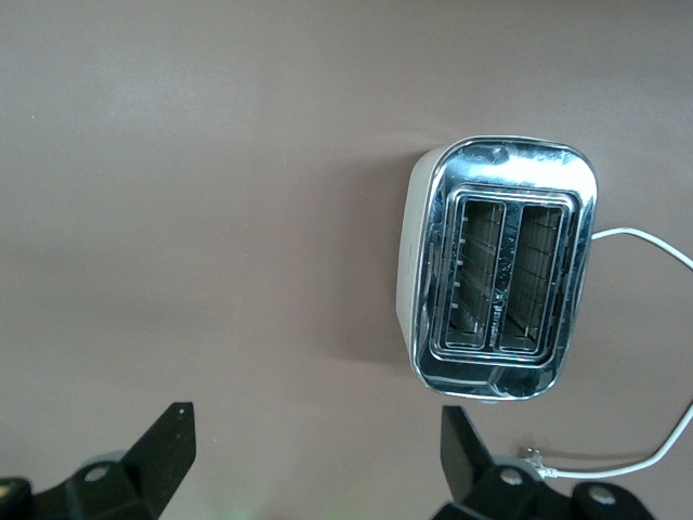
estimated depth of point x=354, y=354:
59.3 cm
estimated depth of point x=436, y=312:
39.3 cm
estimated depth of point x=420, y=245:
38.4 cm
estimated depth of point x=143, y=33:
51.4 cm
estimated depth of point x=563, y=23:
50.8 cm
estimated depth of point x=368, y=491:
63.6 cm
